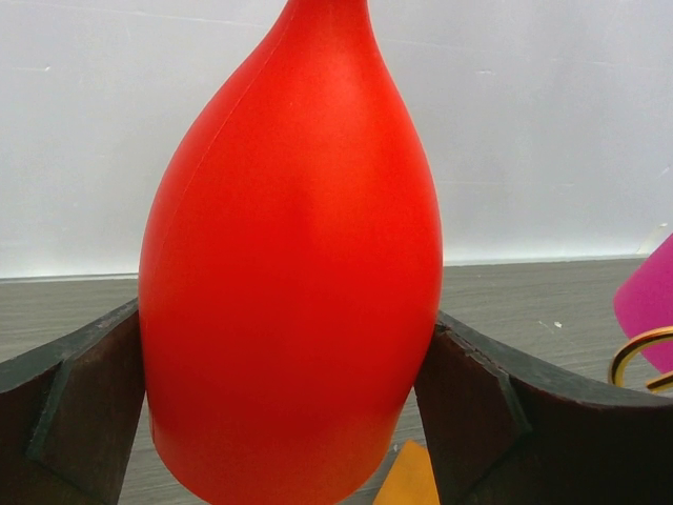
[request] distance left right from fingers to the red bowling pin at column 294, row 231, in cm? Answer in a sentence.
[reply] The left/right gap between the gripper fingers and the red bowling pin at column 294, row 231 measures 0.4 cm right.
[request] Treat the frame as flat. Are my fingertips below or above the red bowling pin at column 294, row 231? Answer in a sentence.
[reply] In the frame, the fingertips are below the red bowling pin at column 294, row 231.
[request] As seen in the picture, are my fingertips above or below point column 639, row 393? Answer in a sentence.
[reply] The fingertips appear above point column 639, row 393 in the picture.
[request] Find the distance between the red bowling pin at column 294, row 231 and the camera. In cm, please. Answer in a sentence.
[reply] The red bowling pin at column 294, row 231 is at a depth of 8.3 cm.
